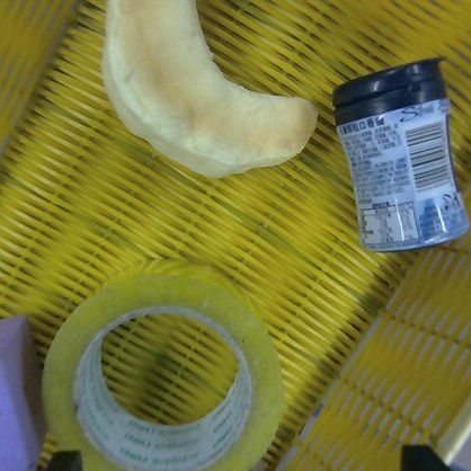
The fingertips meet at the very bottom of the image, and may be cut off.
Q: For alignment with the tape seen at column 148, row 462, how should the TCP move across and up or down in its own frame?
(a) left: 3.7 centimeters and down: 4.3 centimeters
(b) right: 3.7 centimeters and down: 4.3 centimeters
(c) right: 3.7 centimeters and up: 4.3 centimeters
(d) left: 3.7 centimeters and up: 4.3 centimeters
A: a
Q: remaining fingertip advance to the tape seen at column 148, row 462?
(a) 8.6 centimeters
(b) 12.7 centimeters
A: a
